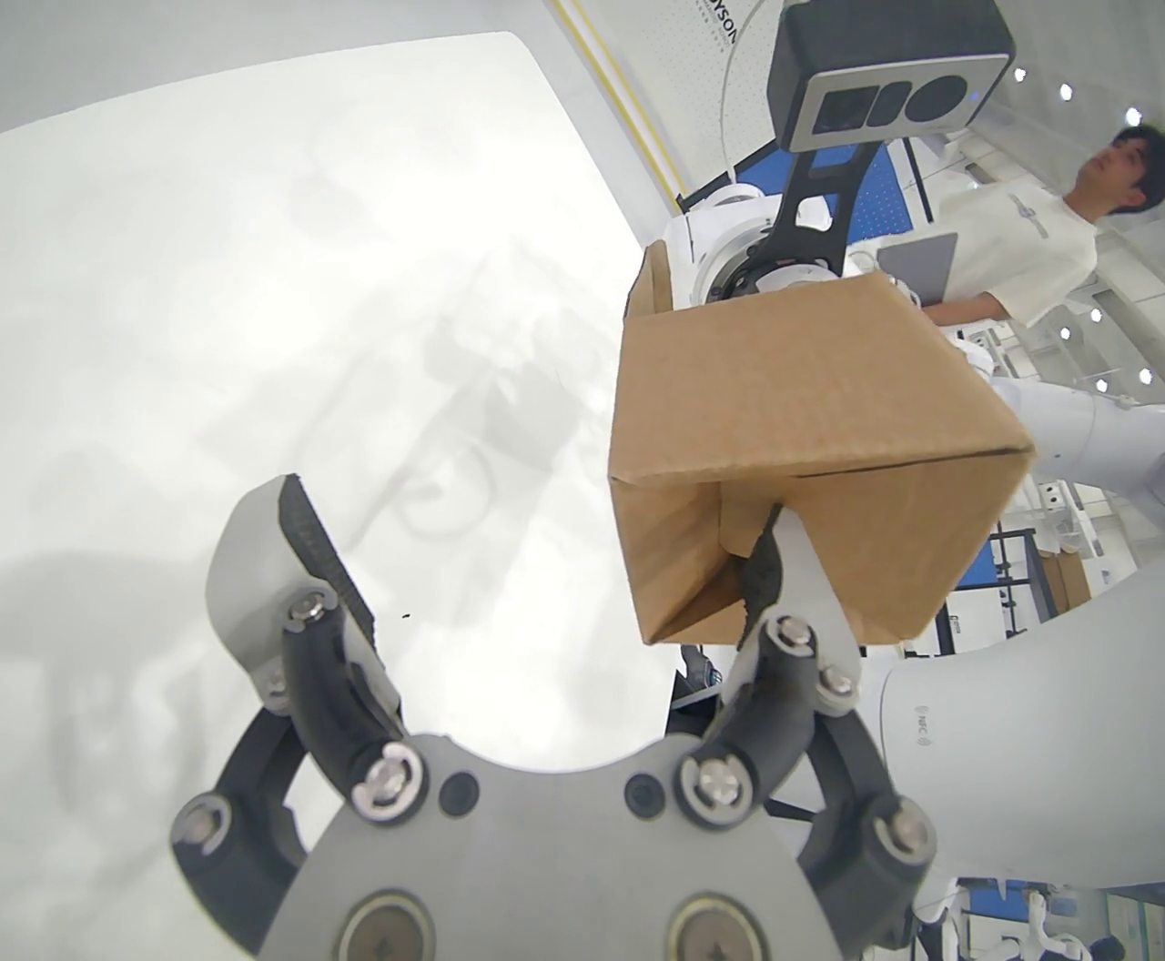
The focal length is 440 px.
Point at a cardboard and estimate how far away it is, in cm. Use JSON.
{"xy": [831, 401], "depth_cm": 9.3}
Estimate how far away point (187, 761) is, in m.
0.162
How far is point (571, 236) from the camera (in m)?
0.481
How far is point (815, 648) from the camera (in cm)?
8.1
